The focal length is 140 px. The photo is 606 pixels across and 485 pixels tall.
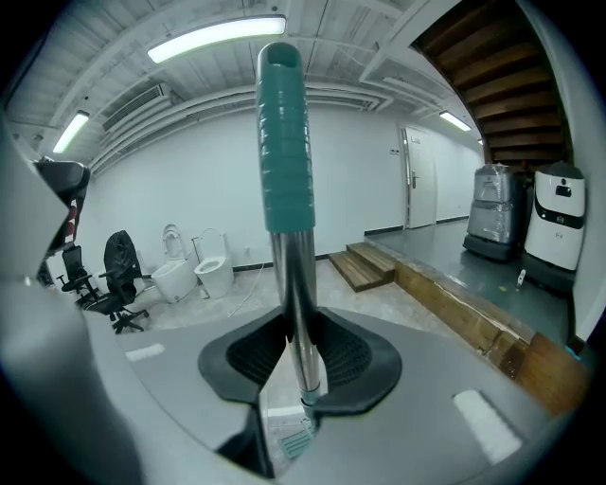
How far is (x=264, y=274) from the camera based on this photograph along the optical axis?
6.737 feet

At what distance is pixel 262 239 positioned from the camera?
2119 millimetres

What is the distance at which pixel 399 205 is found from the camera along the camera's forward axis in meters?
2.353

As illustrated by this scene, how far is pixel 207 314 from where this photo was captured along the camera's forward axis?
4.049 ft

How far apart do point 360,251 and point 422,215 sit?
5.933 feet

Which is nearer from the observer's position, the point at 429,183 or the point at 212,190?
the point at 212,190

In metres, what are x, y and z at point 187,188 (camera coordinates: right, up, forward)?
(-1.776, 0.726, 1.749)

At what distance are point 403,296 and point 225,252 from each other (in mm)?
2163

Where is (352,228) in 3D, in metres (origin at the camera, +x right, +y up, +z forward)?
(0.809, 0.119, 2.306)

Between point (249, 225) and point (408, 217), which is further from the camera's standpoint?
point (408, 217)

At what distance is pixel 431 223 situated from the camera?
2541 millimetres

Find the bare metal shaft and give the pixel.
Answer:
(299, 327)

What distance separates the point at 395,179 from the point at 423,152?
1.019m

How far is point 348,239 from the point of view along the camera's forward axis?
7.681ft

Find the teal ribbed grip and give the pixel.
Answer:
(286, 142)

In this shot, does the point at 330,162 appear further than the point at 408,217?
No

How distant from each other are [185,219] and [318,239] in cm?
215.6

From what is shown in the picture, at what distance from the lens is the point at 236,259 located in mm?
2131

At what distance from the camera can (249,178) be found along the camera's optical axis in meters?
1.887
